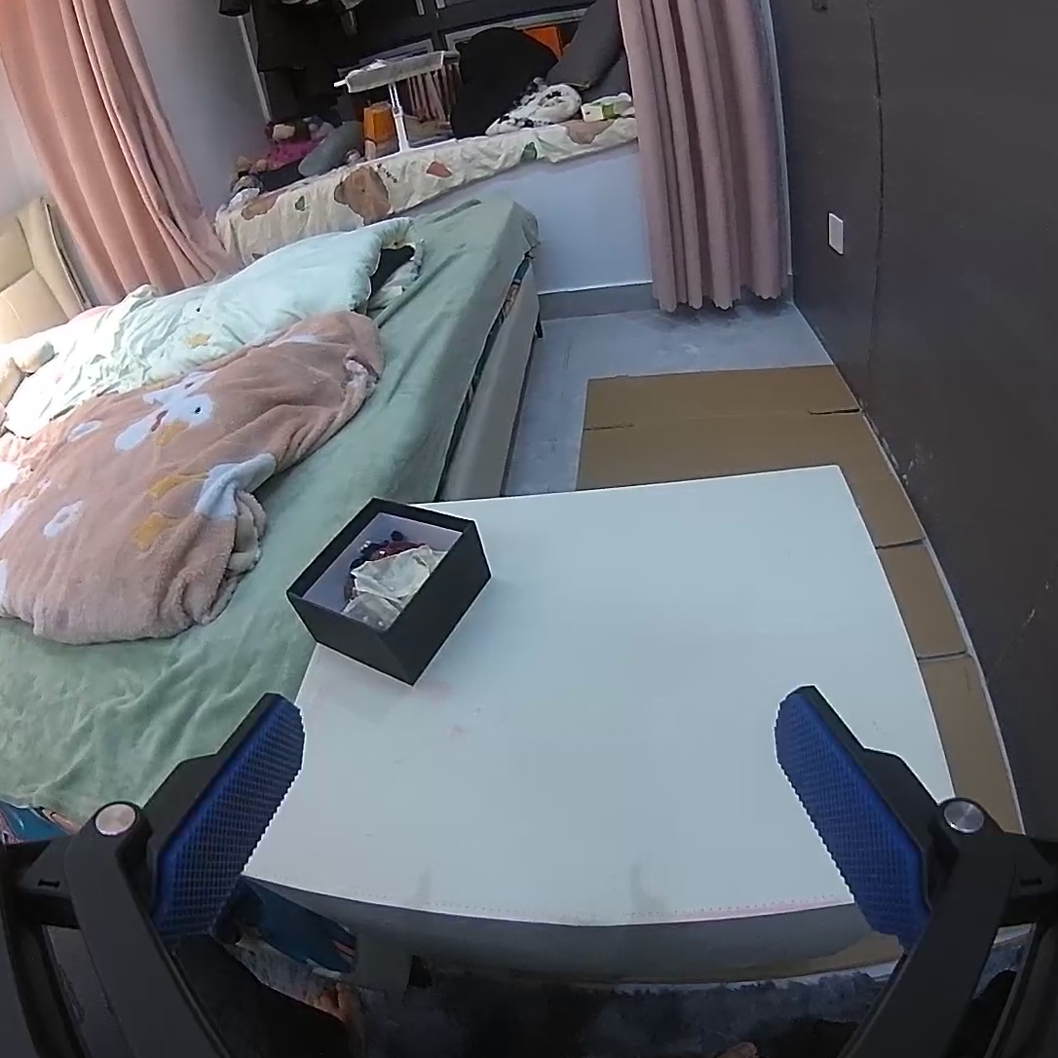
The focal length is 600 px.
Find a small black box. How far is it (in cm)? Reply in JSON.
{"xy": [399, 652], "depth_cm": 39.5}
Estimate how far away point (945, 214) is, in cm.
70.3
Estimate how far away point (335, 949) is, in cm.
39.9
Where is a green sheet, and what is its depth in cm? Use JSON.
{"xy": [58, 727], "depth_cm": 42.6}
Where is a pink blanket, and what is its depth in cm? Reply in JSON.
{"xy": [118, 524], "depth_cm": 51.6}
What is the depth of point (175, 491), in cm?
54.4
